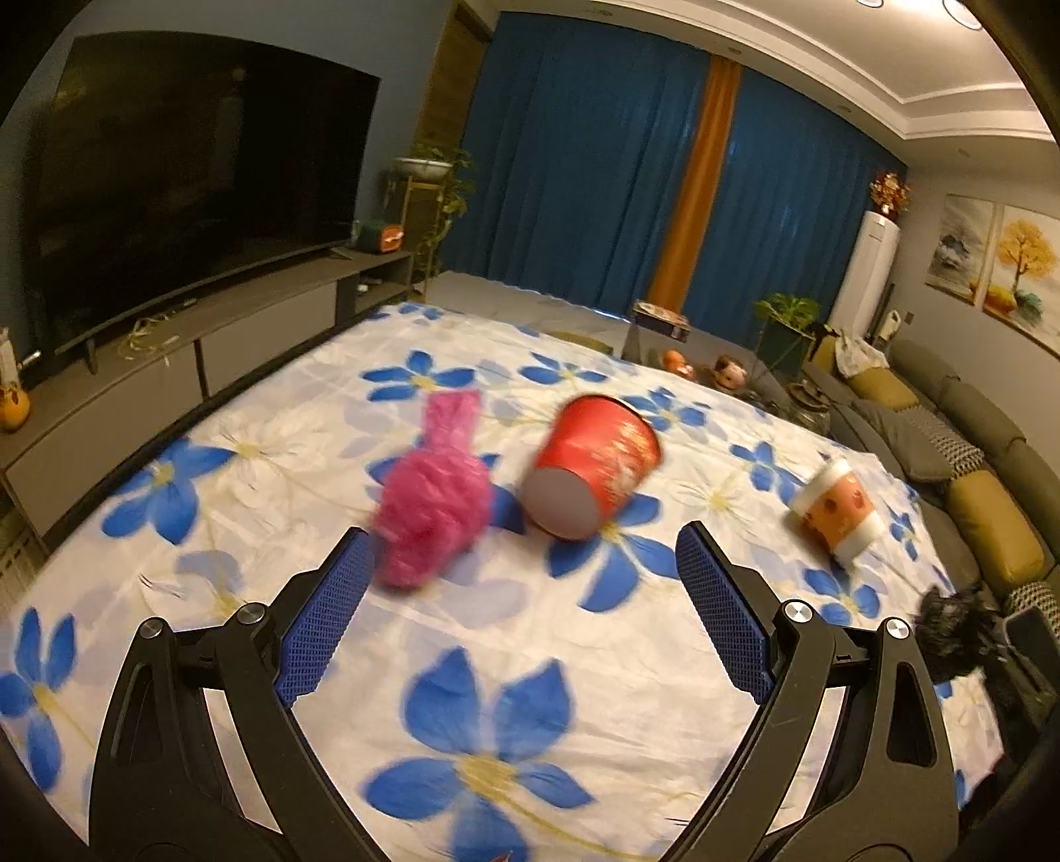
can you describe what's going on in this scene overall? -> a gripper with two blue-padded fingers is held open over a surface covered with a floral cloth, with a few light items lying on it. behind it is a living room with a sofa, plants and some wall art.
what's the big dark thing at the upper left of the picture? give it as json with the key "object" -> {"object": "television"}
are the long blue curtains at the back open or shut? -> the blue curtains are drawn shut.
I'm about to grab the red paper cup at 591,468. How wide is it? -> ~6.1 cm
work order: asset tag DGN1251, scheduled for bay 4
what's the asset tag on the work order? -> DGN1251
